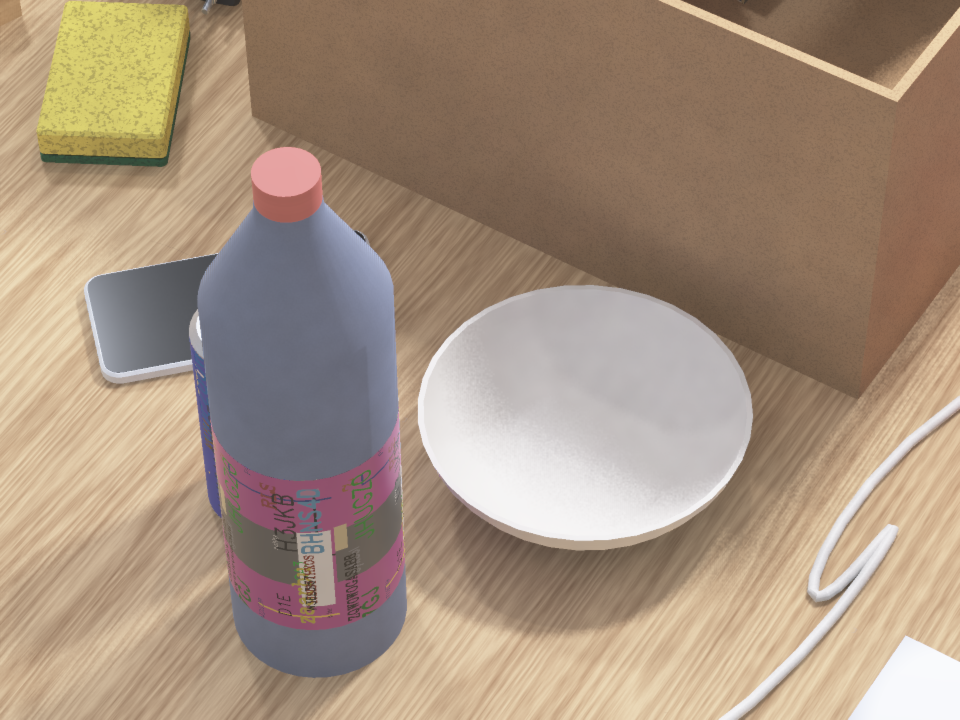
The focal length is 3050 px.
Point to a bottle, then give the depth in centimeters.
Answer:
(305, 428), 136.8 centimeters

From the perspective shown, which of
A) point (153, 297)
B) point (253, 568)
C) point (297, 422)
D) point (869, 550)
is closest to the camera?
point (297, 422)

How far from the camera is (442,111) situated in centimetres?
167.0

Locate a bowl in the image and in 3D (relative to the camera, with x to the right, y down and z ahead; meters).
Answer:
(585, 416), at (0.056, 0.030, 1.617)

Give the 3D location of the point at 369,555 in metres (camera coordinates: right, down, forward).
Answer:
(-0.053, 0.093, 1.455)

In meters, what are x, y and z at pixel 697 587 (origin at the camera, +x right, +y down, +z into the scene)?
(0.110, 0.115, 1.547)

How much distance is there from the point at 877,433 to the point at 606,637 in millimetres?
197

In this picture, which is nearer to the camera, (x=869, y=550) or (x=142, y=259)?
(x=869, y=550)

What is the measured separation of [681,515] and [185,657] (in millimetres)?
257

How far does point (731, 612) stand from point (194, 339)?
303 millimetres

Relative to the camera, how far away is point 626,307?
1.625 metres

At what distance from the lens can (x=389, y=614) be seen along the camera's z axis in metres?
1.505

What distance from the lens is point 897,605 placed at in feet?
5.048

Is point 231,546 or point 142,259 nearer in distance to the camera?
point 231,546

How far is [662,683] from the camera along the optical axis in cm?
150.8

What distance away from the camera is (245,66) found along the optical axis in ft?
5.915

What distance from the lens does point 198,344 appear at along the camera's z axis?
1481mm

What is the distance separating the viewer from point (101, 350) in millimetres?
1645

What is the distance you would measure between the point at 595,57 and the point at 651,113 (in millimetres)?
41
